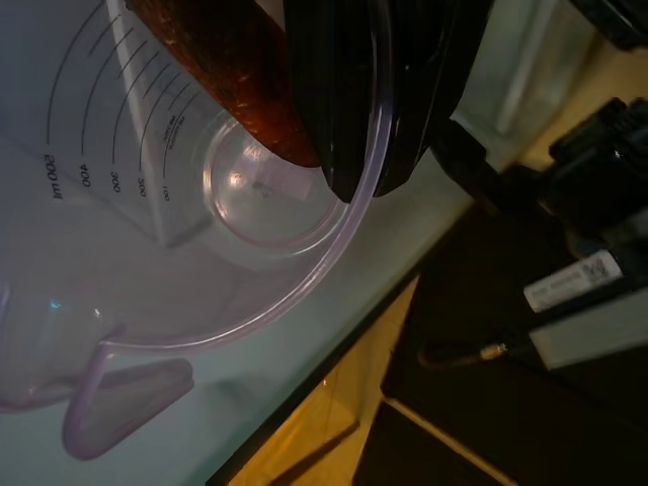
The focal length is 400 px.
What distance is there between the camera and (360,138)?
0.072 metres

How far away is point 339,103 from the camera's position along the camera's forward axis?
0.067 m

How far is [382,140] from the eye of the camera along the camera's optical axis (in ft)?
0.230

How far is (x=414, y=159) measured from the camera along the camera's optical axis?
0.080m

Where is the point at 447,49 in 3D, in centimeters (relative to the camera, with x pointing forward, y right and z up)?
(6.1, 1.9, 3.1)

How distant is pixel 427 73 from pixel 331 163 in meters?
0.024

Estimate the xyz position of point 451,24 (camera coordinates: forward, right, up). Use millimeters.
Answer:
(60, 19, 34)

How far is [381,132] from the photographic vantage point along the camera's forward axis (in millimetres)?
69

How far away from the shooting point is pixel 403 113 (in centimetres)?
6.8

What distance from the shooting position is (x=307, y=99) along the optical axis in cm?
7.0

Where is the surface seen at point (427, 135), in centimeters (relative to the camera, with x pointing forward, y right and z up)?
(7.5, 2.0, 2.2)

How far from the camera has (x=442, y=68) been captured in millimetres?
63

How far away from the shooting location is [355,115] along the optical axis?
0.224ft
